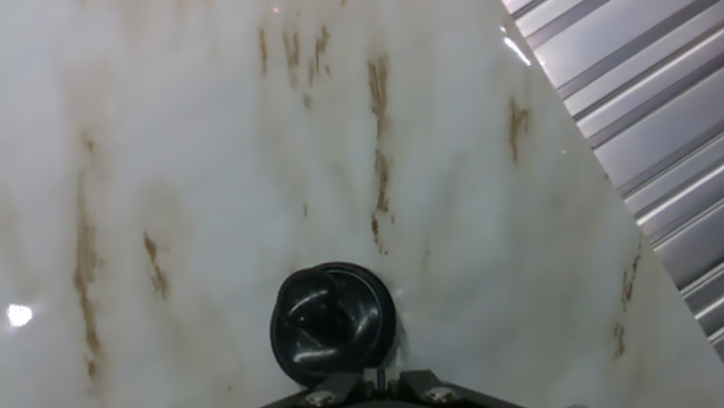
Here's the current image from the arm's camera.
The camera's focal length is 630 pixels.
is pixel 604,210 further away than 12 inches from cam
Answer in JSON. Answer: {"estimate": true}
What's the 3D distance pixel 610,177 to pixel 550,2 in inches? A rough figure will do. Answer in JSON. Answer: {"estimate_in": 5}
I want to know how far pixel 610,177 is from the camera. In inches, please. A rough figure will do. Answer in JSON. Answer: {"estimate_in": 17}
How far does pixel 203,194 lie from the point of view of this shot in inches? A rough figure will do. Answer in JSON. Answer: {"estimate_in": 16}
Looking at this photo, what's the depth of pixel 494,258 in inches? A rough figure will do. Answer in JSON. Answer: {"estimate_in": 17}
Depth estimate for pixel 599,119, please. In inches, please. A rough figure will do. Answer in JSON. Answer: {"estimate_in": 17}
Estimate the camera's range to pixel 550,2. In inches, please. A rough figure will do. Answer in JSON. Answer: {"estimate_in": 16}
